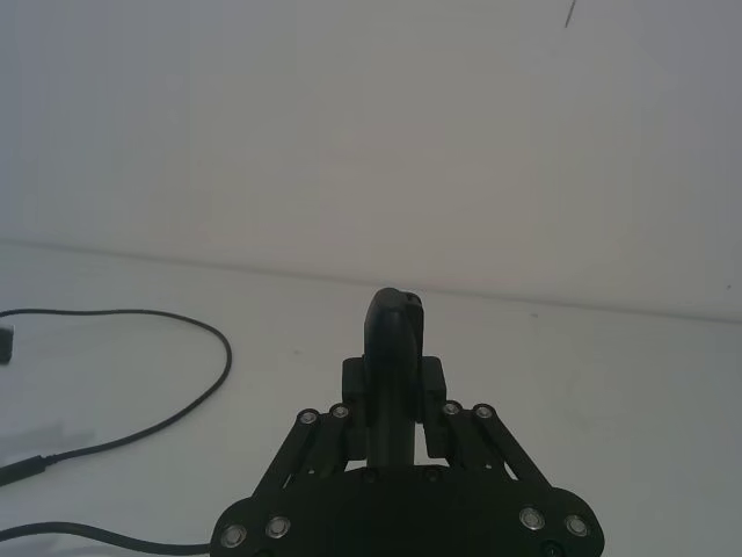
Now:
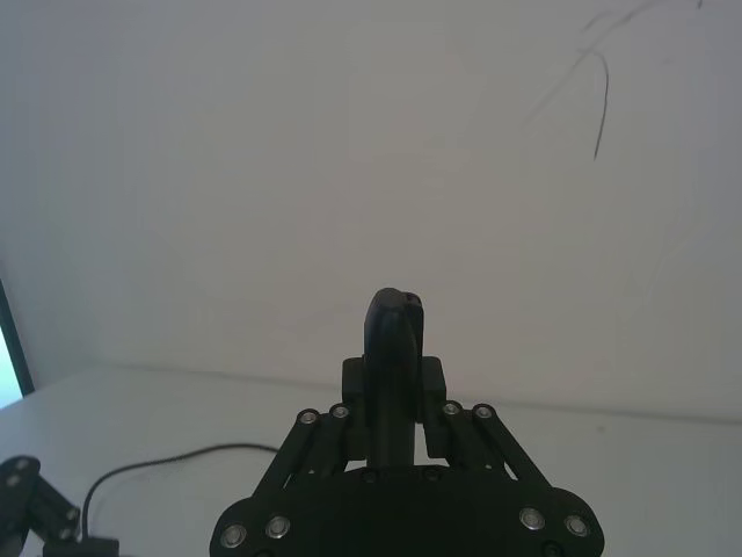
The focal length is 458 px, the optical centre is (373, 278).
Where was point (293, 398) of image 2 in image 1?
[226, 280]
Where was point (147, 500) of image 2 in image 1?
[56, 370]
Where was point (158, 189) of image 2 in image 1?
[61, 26]
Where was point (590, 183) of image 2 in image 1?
[558, 61]
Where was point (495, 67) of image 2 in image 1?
out of view
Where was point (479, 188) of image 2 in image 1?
[441, 56]
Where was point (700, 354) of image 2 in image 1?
[636, 251]
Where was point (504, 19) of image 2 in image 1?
out of view
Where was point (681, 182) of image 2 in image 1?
[648, 67]
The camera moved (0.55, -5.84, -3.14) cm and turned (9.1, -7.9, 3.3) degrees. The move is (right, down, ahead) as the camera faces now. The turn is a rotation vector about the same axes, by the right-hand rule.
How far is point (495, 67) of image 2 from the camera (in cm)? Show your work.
In image 1: out of view, so can't triangulate
Depth ≈ 49.0 cm
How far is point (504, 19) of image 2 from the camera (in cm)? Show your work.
In image 1: out of view, so can't triangulate
Depth ≈ 47.4 cm
